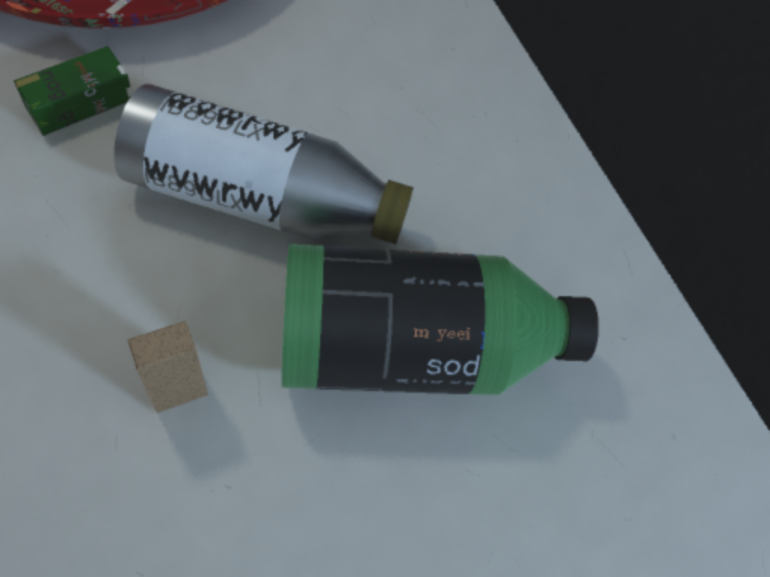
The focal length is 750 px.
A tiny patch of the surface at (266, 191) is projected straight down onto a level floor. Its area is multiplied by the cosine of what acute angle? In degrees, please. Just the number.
53

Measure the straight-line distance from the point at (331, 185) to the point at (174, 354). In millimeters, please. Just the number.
111

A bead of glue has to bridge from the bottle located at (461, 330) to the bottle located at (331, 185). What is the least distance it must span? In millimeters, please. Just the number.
15

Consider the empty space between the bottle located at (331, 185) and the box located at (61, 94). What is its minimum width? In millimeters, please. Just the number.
27

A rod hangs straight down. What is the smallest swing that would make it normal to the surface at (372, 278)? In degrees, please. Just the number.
7

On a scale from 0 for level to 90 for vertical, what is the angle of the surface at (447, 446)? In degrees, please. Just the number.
0

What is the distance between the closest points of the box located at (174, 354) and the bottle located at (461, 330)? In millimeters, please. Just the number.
34

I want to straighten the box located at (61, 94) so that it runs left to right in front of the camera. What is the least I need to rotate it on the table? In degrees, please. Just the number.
35

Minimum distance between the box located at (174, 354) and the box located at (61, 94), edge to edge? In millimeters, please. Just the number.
157

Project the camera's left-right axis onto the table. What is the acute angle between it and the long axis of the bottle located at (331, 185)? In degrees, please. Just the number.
16

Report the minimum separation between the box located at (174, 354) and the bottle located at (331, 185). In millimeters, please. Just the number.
74

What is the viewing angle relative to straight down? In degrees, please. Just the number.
28

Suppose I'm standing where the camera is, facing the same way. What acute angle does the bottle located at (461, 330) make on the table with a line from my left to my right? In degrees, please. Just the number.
0

